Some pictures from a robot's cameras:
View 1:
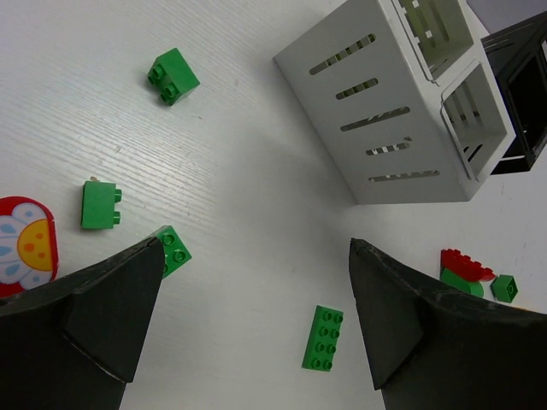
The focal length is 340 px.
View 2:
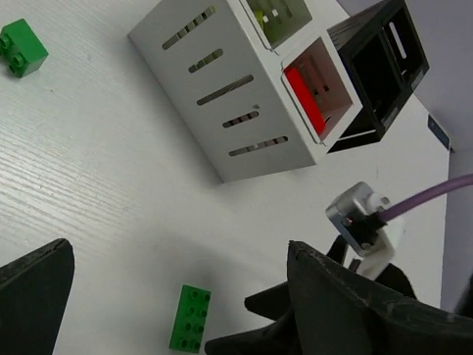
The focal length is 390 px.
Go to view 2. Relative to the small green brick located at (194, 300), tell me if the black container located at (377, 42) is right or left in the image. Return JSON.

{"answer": "right"}

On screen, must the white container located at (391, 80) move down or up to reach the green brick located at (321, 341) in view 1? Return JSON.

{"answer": "down"}

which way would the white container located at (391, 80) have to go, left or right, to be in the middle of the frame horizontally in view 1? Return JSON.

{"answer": "left"}

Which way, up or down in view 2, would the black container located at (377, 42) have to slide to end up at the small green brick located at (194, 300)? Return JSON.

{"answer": "down"}

